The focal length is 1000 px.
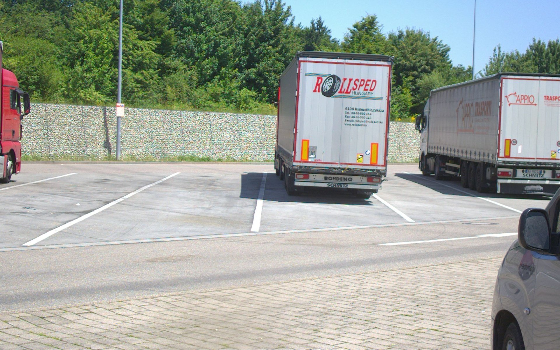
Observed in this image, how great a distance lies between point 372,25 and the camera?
229ft

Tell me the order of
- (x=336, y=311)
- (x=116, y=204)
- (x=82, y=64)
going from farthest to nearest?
(x=82, y=64) > (x=116, y=204) > (x=336, y=311)

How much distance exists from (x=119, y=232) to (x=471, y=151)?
2206 cm

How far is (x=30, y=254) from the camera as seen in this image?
47.1 ft

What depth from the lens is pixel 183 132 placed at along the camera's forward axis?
51370mm

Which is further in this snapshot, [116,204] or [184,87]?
[184,87]

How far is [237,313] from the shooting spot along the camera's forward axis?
28.2ft

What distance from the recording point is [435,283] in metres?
10.8

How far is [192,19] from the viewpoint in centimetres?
5695

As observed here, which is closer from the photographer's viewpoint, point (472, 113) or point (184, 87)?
point (472, 113)

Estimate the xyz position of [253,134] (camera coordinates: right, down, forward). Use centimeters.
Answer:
(-133, -199, 5484)

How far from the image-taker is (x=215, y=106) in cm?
5568

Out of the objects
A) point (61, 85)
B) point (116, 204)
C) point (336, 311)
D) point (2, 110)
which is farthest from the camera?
point (61, 85)

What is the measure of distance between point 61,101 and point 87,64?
3.36 m

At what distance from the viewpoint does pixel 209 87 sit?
5611 centimetres

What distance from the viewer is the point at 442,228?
2032 centimetres

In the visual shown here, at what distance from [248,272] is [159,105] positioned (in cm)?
4036

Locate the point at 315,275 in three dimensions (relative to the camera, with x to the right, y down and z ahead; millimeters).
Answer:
(446, 1244, 12030)

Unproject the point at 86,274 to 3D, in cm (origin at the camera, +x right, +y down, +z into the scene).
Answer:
(-230, 123, 1198)

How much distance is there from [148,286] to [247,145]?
4375 cm

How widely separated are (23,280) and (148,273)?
150 centimetres

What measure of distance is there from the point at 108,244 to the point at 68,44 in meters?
38.3

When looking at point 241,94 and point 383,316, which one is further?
point 241,94
